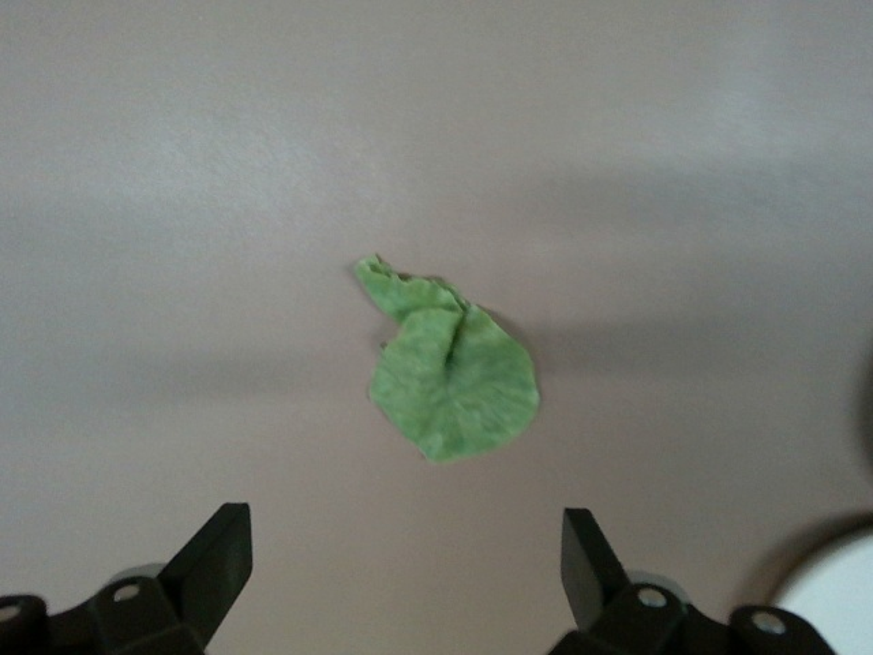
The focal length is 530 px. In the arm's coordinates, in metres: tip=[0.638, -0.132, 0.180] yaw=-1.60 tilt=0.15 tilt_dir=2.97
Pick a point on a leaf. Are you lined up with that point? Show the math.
Leaf: pixel (453, 381)
Going straight down, the gripper lands at: (429, 371)
Error right in the picture ≈ 0.015 m
Error up in the picture ≈ -0.011 m
Picture right, in the arm's axes = (cos(yaw), sin(yaw)) = (cos(-1.60), sin(-1.60)) = (-0.029, -1.000)
Picture up, in the arm's axes = (-sin(yaw), cos(yaw)) = (1.000, -0.029)
Move = error right × picture right + error up × picture up = 0.015 × (-0.029, -1.000) + (-0.011) × (1.000, -0.029) = (-0.011, -0.015) m
Target = tip + move = (0.638, -0.132) + (-0.011, -0.015) = (0.627, -0.147) m
Distance to move = √((-0.011)² + (-0.015)²) = 0.019 m
Lined up (within 0.02 m)? 0.019 < 0.02, so yes
